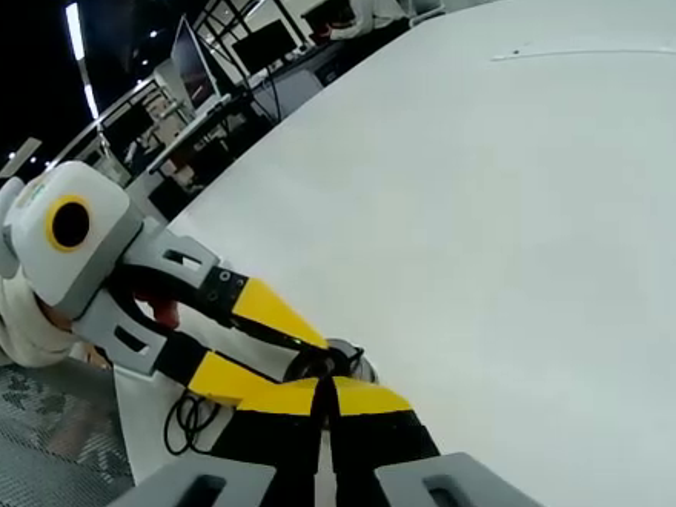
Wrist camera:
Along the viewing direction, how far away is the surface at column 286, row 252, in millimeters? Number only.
265
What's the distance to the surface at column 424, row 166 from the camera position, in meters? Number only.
0.250
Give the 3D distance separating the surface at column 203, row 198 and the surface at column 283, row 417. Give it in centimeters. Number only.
54.0
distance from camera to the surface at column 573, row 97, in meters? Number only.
0.202
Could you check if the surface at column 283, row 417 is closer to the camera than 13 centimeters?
Yes.
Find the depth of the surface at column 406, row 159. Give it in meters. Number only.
0.274
